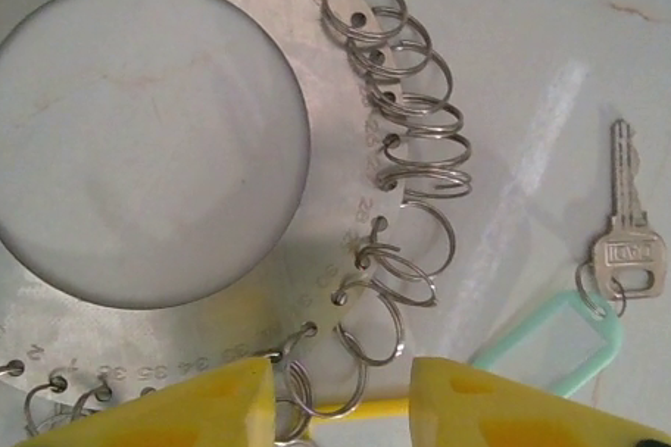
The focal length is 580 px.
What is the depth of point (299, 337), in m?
0.157
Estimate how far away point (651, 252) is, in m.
0.171
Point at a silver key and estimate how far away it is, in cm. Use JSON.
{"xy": [632, 246], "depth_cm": 16.9}
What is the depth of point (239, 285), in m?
0.155
